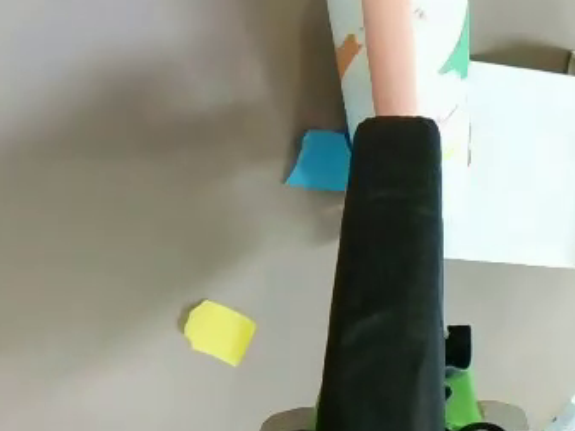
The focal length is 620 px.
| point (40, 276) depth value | 17.3 centimetres |
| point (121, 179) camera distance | 18.0 centimetres |
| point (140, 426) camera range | 22.1 centimetres |
